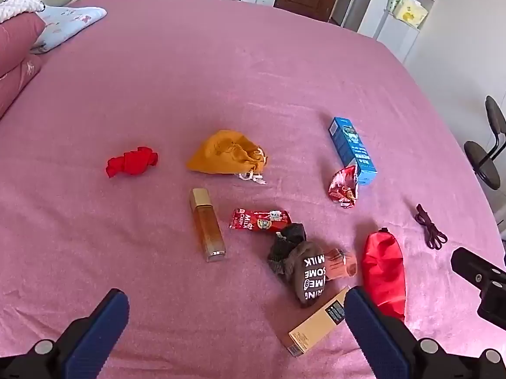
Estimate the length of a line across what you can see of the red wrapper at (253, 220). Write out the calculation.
True span ≈ 10.1 cm
Opposite edges: (231, 219), (290, 222)
Apparent span = √((290 − 231)² + (222 − 219)²) = 59 px
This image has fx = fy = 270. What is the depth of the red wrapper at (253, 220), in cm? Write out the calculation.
Depth = focal length × true span / apparent span = 270 × 10.1 / 59 = 46.2 cm
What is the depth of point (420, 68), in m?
2.040
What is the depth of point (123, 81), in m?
0.636
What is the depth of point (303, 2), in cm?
296.1
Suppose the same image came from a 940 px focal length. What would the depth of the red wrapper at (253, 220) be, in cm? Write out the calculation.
Depth = focal length × true span / apparent span = 940 × 10.1 / 59 = 160.9 cm
